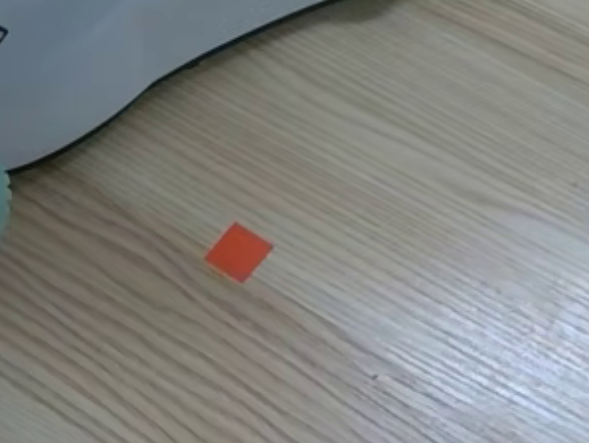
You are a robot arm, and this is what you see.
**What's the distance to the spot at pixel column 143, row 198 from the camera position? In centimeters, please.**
31.5

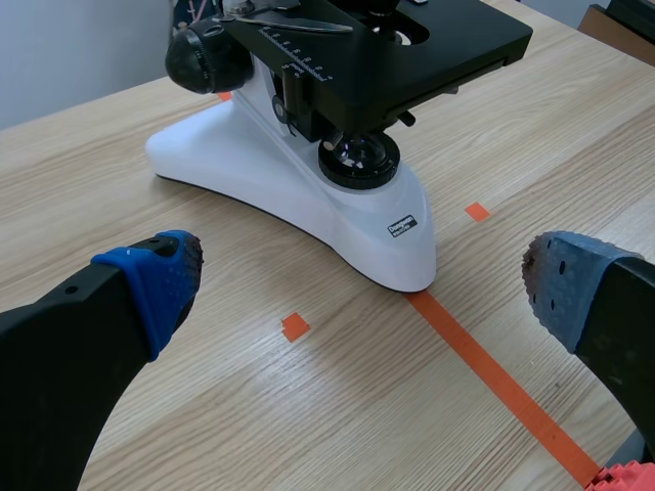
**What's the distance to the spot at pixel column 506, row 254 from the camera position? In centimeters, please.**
36.8

